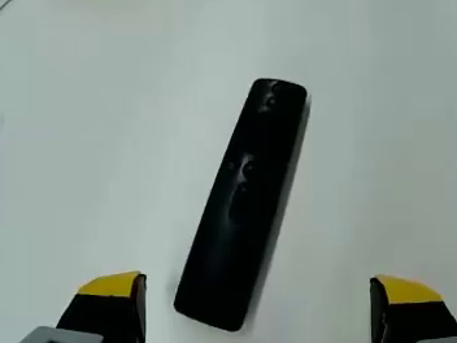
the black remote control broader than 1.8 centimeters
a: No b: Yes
b
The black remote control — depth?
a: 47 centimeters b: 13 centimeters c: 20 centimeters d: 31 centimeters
b
